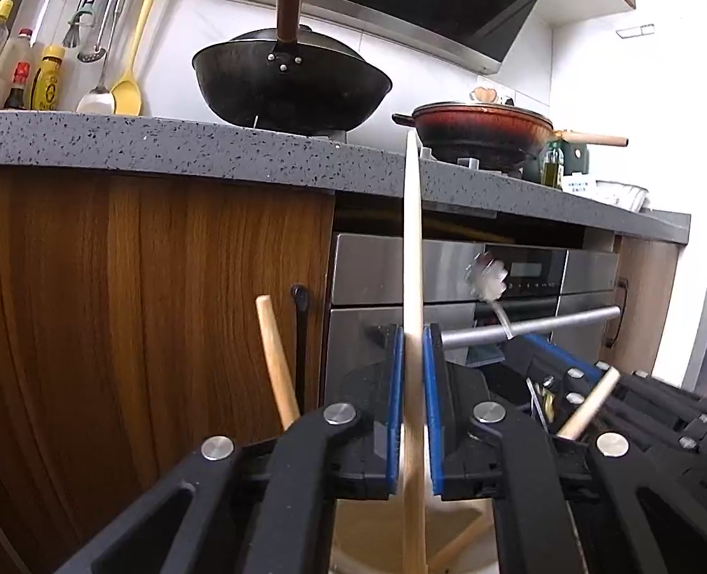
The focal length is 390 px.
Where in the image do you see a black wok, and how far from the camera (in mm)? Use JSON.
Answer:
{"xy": [288, 81], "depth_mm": 488}

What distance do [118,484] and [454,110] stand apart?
811mm

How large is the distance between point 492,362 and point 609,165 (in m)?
0.920

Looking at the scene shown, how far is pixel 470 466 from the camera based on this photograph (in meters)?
0.069

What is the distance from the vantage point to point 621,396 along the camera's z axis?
152mm

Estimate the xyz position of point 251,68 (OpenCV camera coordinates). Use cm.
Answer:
(-15.4, -29.8, 47.6)

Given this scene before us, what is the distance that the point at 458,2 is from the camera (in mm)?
816

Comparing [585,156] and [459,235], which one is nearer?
[459,235]

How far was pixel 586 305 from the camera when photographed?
0.615 metres

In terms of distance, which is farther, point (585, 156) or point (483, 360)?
point (585, 156)

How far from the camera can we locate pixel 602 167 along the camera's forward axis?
1.037 meters

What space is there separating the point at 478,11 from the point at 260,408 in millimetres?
1078

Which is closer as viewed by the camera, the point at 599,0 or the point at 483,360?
the point at 483,360

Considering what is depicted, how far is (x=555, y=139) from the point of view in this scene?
76.1 centimetres

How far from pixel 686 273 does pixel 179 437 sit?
3.945 ft

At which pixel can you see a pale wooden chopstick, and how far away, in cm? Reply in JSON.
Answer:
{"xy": [413, 233], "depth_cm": 14.9}

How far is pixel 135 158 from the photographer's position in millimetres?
260

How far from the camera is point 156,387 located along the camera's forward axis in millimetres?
337

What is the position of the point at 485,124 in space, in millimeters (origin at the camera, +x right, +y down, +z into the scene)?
(249, -312, 677)
